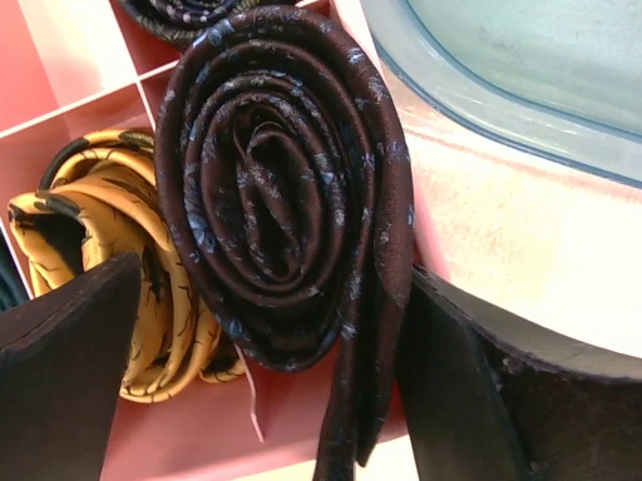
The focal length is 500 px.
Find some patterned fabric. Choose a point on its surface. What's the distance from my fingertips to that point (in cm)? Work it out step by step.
Where the fingertips would meet: at (256, 260), depth ~ 14.9 cm
Patterned fabric: at (285, 177), depth ~ 13.6 cm
Forward = object depth - fingertip depth = 13.6 - 14.9 = -1.3 cm
Right of the fingertips ~ 0.8 cm
Down from the fingertips ~ -2.4 cm
Total distance = sqrt(forward**2 + right**2 + down**2) = sqrt((-1.3)**2 + 0.8**2 + (-2.4)**2) = 2.8 cm
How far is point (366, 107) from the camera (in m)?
0.114
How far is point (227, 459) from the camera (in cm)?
14.4
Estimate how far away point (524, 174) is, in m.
0.200
